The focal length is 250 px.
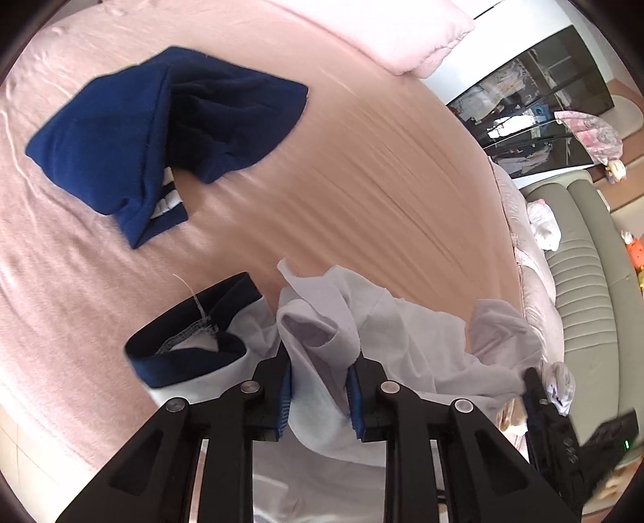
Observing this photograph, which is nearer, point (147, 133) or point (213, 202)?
point (147, 133)

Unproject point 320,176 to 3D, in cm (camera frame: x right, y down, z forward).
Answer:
(0.1, -9.6, 23.0)

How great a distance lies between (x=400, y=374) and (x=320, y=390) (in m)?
0.07

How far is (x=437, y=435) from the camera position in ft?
0.20

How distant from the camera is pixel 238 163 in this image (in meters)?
0.17

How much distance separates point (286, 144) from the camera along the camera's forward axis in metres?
0.22

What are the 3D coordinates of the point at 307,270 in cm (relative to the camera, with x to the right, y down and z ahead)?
(-0.9, -0.3, 18.6)

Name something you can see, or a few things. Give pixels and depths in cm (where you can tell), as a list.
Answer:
- pink bed [362,181]: 26.4 cm
- navy cuff [189,358]: 10.1 cm
- folded navy garment [133,133]: 8.9 cm
- pale lavender-white garment [322,346]: 10.0 cm
- white shirt [407,342]

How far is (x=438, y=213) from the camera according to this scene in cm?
34.9

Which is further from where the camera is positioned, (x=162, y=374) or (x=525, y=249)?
(x=525, y=249)

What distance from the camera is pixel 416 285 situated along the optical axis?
0.26 m

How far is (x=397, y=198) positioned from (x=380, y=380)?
261 mm

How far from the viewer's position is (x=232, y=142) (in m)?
0.16

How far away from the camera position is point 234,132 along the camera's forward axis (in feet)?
0.53

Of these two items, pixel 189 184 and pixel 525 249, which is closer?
pixel 189 184

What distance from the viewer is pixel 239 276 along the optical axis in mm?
142

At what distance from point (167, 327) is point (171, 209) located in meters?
0.07

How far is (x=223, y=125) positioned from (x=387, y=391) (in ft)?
0.64
